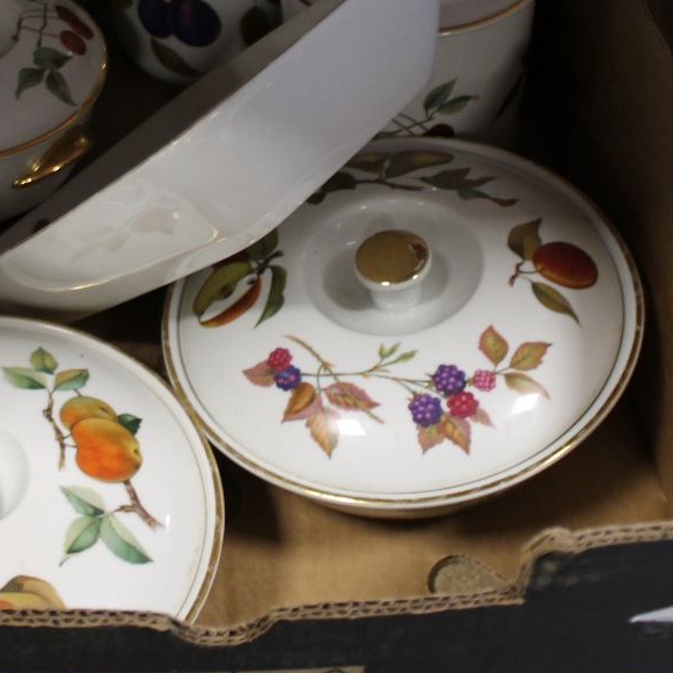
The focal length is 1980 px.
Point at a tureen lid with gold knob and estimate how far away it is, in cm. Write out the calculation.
Location: (411, 333)
Opposite edges: (178, 388), (637, 277)
Apparent size = √((637 - 178)² + (388 - 277)²) = 472 px
Physical size ≈ 21.3 cm
Distance = focal length × physical size / apparent size = 1980 × 21.3 / 472 = 89.4 cm
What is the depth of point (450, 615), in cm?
75.0
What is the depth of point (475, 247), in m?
0.92
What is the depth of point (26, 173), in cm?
99.3
